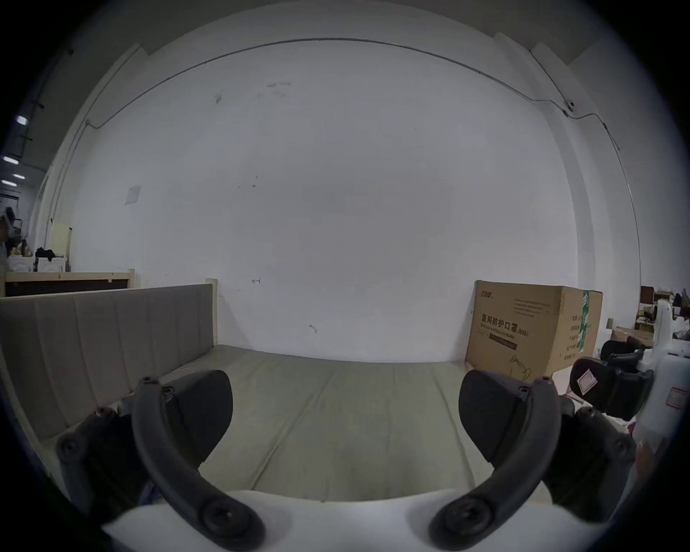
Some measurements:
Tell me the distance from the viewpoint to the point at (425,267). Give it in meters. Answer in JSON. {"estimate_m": 1.065}
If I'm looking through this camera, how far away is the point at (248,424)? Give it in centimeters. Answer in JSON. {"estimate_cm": 45.4}
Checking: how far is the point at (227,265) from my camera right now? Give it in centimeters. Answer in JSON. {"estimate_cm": 104.7}
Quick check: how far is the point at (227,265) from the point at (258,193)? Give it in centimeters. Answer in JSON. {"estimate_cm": 44.5}
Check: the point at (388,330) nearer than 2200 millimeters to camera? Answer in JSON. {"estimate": true}
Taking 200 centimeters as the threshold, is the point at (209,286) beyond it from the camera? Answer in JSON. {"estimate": false}
